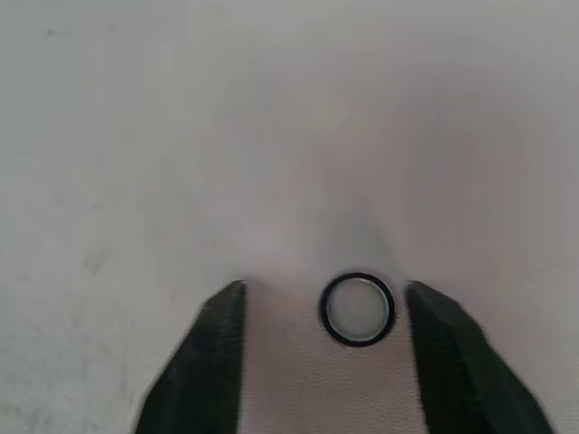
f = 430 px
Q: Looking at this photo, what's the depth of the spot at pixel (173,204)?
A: Looks like 108 mm.
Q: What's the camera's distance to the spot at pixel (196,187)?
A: Looks like 109 mm.
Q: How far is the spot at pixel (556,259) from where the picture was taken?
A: That's 104 mm.
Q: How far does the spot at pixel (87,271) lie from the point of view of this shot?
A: The camera is 106 mm from the spot at pixel (87,271).
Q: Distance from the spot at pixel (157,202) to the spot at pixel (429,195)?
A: About 69 mm apart.
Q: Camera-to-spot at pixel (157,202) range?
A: Roughly 108 mm.
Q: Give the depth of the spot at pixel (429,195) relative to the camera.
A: Roughly 108 mm.
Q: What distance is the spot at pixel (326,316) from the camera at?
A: 102 mm.
